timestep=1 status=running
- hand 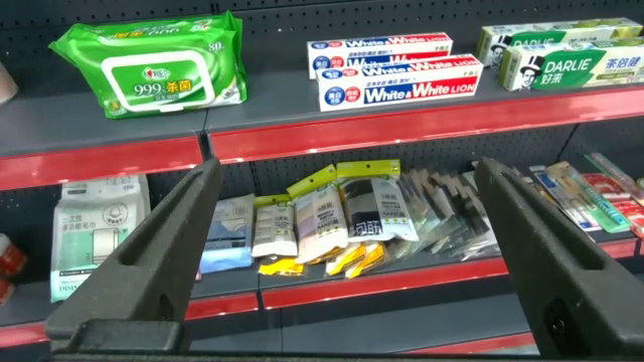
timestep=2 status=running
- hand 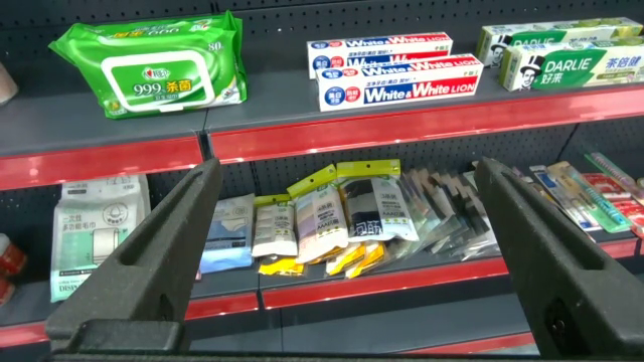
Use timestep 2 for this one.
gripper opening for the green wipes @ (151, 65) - 11.3 centimetres
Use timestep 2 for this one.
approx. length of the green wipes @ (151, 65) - 18.5 centimetres
